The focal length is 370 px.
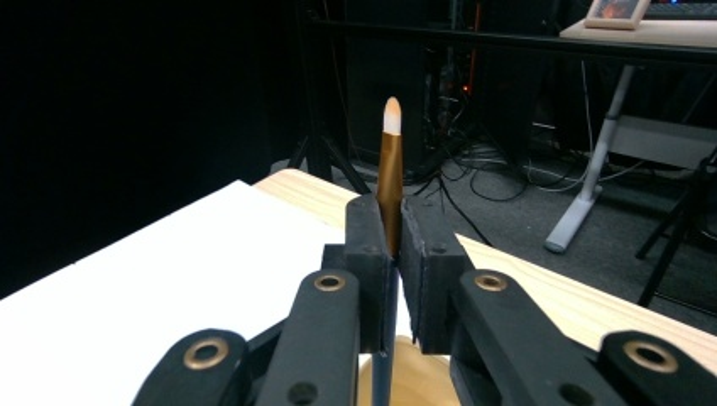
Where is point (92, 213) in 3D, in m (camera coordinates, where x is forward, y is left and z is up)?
(0.925, 0.673, -0.030)

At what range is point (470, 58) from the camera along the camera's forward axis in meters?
1.781

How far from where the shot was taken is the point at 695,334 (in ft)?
1.112

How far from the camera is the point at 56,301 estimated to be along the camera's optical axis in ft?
1.312

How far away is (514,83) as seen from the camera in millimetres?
1691

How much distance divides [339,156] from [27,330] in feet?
3.994

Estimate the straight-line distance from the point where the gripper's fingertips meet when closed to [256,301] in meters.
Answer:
0.310

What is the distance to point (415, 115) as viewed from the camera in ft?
5.080

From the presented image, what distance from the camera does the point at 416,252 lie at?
0.084 meters

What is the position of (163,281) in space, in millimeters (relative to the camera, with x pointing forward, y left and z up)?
(416, 221, -90)

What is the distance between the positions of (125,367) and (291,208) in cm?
26.4

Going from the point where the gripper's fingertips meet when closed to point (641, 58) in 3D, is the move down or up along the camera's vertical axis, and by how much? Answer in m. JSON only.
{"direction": "up", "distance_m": 0.303}

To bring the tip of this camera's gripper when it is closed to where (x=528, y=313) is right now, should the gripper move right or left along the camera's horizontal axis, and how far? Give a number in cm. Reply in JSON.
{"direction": "right", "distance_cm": 2.0}

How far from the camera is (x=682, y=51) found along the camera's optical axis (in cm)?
71.1

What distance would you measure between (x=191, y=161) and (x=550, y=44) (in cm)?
103.2

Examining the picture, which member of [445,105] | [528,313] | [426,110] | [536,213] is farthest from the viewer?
[445,105]

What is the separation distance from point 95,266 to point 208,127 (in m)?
0.801

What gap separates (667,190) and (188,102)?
1878mm

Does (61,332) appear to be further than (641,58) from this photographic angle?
No

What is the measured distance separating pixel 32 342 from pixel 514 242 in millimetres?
1331

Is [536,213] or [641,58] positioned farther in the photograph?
[536,213]

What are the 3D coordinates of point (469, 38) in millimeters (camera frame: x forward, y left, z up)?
(933, -284, 419)

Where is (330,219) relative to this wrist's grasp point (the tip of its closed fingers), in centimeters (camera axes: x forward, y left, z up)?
(41.4, 4.8, -1.7)

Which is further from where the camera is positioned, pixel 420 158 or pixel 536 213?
pixel 420 158

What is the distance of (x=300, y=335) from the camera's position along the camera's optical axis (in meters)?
0.058

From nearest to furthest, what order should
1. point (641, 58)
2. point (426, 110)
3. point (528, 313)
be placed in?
point (528, 313)
point (641, 58)
point (426, 110)

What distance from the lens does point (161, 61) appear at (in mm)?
997
